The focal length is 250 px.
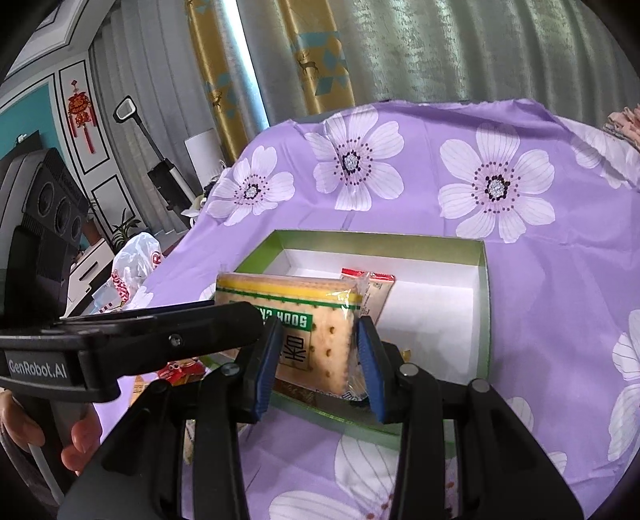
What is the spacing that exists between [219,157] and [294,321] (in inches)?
46.62

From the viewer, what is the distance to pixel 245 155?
0.64 meters

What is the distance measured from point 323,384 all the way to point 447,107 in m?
0.45

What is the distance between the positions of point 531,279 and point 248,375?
0.32 meters

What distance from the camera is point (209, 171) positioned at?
1045 millimetres

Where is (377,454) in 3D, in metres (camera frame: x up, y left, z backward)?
(-0.155, -0.045, -0.149)

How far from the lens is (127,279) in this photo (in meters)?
0.65

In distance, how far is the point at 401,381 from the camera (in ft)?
0.23

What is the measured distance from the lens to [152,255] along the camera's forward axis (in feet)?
2.35

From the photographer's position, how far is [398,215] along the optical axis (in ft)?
1.45

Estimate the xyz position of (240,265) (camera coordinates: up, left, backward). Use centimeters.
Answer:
(-0.5, 9.8, -28.8)

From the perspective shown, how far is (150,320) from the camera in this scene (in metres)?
0.07

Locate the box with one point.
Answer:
(482, 303)

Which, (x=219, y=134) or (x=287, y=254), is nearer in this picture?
(x=287, y=254)

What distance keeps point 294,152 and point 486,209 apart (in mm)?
435

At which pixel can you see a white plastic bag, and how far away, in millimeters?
(132, 268), 663 millimeters

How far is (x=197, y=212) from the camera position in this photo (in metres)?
0.68

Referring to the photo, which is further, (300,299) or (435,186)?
(435,186)

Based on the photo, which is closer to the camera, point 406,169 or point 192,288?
point 192,288
